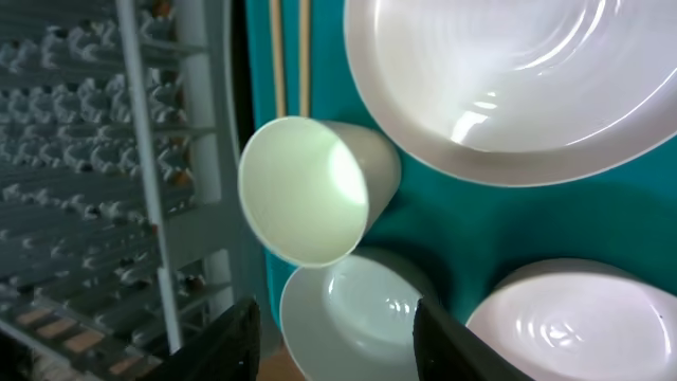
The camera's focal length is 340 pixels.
Operator: Judging by the photo, is the teal tray near 471,231 more to the left or more to the right than the thin wooden chopstick near 282,107?
Robot: Right.
Operator: Ignoring horizontal offset, is the thin wooden chopstick near 282,107 down or up from the teal tray near 471,231 in the frame?
Robot: Up.
